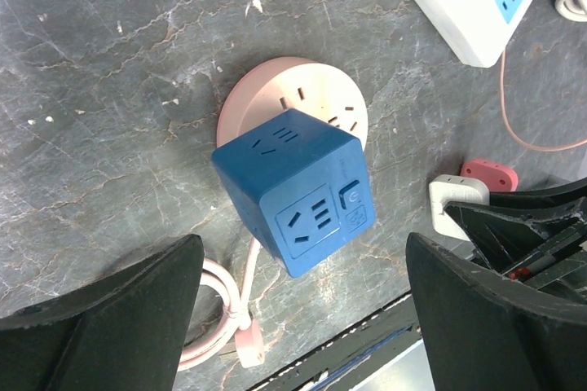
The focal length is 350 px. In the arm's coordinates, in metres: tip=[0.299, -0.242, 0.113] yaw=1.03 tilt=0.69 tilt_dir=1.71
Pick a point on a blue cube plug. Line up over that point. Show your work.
Blue cube plug: at (290, 167)
Going straight down, the gripper lands at: (283, 223)
Error right in the image ~ 0.008 m
Error up in the image ~ 0.023 m
Image right, in the arm's axes = (cos(yaw), sin(yaw)) = (cos(1.03), sin(1.03)) = (0.515, 0.857)
Image up, in the arm's axes = (-sin(yaw), cos(yaw)) = (-0.857, 0.515)
Move = error right * image right + error up * image up = 0.008 * (0.515, 0.857) + 0.023 * (-0.857, 0.515) = (-0.016, 0.019) m
Target = tip + move = (0.299, -0.242) + (-0.016, 0.019) = (0.283, -0.223) m
Length of the move = sqrt((-0.016)**2 + 0.019**2) = 0.025 m
Lined up to begin with (within 0.02 m)? 0.025 >= 0.02, so no
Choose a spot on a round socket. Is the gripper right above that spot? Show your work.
Round socket: at (302, 85)
Going straight down, the gripper lands at: (283, 223)
Error right in the image ~ 0.048 m
Error up in the image ~ 0.049 m
Image right, in the arm's axes = (cos(yaw), sin(yaw)) = (cos(1.03), sin(1.03)) = (0.515, 0.857)
Image up, in the arm's axes = (-sin(yaw), cos(yaw)) = (-0.857, 0.515)
Move = error right * image right + error up * image up = 0.048 * (0.515, 0.857) + 0.049 * (-0.857, 0.515) = (-0.017, 0.066) m
Target = tip + move = (0.299, -0.242) + (-0.017, 0.066) = (0.282, -0.176) m
Length of the move = sqrt((-0.017)**2 + 0.066**2) = 0.068 m
Lined up (within 0.02 m)? 0.068 >= 0.02, so no
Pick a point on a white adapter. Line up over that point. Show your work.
White adapter: at (475, 24)
Going straight down, the gripper lands at: (283, 223)
Error right in the image ~ 0.201 m
Error up in the image ~ 0.080 m
Image right, in the arm's axes = (cos(yaw), sin(yaw)) = (cos(1.03), sin(1.03)) = (0.515, 0.857)
Image up, in the arm's axes = (-sin(yaw), cos(yaw)) = (-0.857, 0.515)
Move = error right * image right + error up * image up = 0.201 * (0.515, 0.857) + 0.080 * (-0.857, 0.515) = (0.035, 0.213) m
Target = tip + move = (0.299, -0.242) + (0.035, 0.213) = (0.334, -0.029) m
Length of the move = sqrt(0.035**2 + 0.213**2) = 0.216 m
Lined up to begin with (within 0.02 m)? 0.216 >= 0.02, so no
